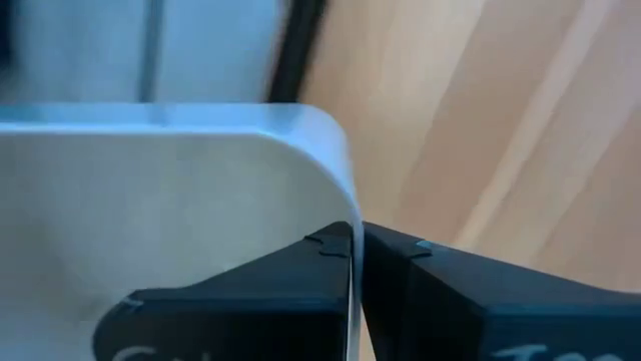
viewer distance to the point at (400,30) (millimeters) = 189
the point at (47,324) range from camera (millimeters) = 169
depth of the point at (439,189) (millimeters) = 218
